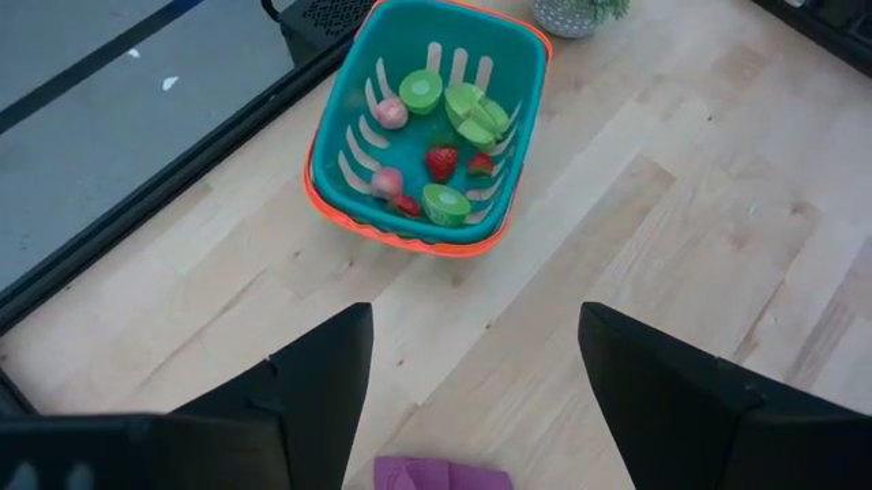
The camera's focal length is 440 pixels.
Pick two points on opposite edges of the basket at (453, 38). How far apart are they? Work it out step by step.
True span ≈ 15.9 cm
Edges: (331, 97), (525, 151)
Span in the image = √((525 − 331)² + (151 − 97)²) = 201 px
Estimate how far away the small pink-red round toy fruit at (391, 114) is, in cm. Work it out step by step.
True span ≈ 3.1 cm
Edges: (382, 101), (401, 127)
Span in the image = √((401 − 382)² + (127 − 101)²) = 32 px
Distance from the camera = focal length × true span / span in the image = 440 × 3.1 / 32 = 42.6 cm
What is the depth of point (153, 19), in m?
1.467
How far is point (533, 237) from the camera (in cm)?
43.3
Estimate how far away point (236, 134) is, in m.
0.425
